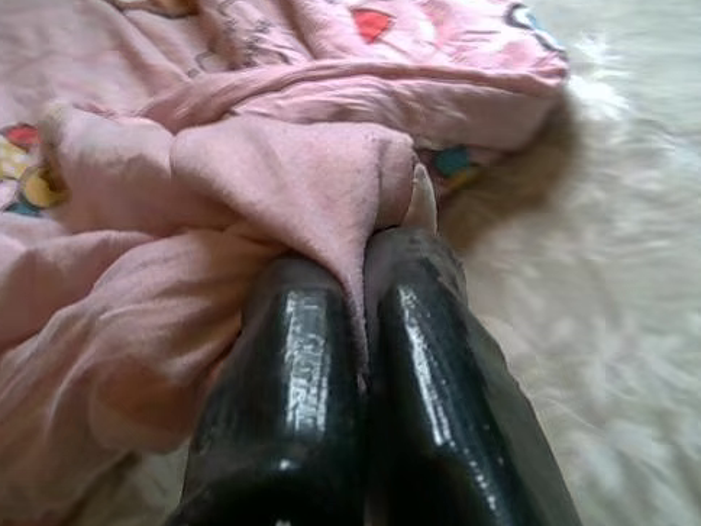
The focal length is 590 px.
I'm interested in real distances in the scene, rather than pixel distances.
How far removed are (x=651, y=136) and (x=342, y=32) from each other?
0.307 metres

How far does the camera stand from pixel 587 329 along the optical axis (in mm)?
403

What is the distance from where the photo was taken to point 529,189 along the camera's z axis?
488mm

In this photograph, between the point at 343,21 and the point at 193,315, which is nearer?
the point at 193,315

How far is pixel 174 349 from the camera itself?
0.090 meters

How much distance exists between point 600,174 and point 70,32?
57.3 centimetres

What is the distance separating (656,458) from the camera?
0.349 m

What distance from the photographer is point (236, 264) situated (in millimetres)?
90

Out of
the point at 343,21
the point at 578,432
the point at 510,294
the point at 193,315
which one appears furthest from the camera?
the point at 343,21

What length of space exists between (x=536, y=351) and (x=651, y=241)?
14.3 centimetres

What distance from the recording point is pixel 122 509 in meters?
0.336

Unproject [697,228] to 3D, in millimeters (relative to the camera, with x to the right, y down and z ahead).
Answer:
(268, -27, 458)

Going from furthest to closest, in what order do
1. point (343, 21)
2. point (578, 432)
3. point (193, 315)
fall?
point (343, 21), point (578, 432), point (193, 315)

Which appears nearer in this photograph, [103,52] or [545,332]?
[545,332]

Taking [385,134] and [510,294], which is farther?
[510,294]

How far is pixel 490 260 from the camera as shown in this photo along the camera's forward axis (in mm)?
441

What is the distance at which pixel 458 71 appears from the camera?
435mm

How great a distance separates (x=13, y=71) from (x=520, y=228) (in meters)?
0.523

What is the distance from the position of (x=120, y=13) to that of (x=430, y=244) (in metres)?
0.702

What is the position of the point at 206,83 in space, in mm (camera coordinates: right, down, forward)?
(-108, -133, 419)

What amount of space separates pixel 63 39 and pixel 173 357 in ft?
2.148

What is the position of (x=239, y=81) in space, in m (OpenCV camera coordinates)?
(-0.082, -0.132, 0.413)

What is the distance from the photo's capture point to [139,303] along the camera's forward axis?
0.096 metres
